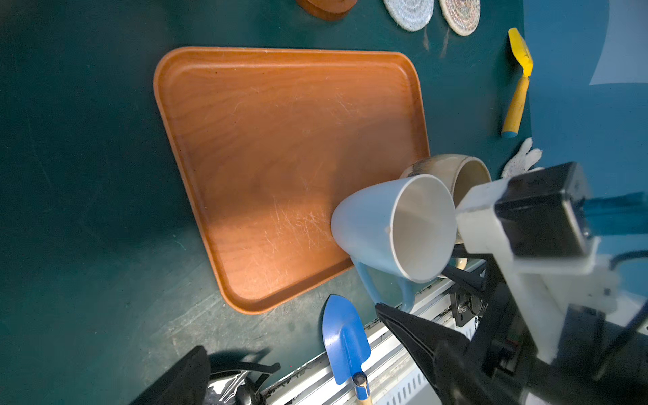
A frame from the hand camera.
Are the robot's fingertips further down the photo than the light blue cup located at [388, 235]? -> Yes.
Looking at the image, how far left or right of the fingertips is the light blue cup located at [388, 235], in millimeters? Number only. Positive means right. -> 53
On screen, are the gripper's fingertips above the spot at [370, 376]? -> Yes.
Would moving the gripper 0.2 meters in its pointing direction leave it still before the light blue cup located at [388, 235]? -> No.
